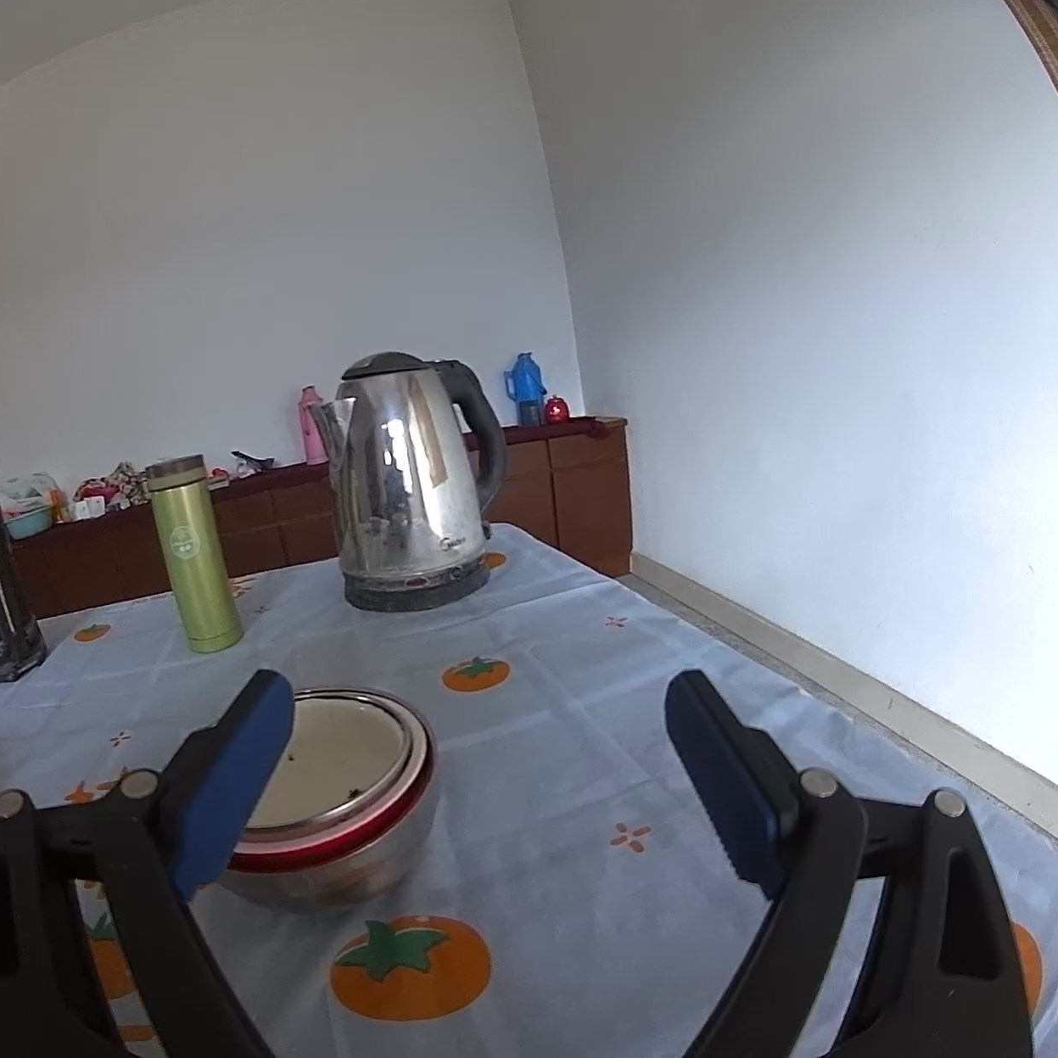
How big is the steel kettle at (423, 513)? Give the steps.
Real size ≈ 25.4 cm
Endpoints: (392, 352), (441, 604)
Apparent size = √((441 - 392)² + (604 - 352)²) = 257 px
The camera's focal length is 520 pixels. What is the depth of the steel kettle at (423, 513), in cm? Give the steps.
Distance = focal length · real size / apparent size = 520 · 25.4 / 257 = 51.4 cm
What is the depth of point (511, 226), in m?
2.43
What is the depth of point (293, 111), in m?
1.95
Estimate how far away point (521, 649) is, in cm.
39.8
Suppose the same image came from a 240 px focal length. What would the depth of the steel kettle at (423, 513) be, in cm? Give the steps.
Distance = focal length · real size / apparent size = 240 · 25.4 / 257 = 23.7 cm
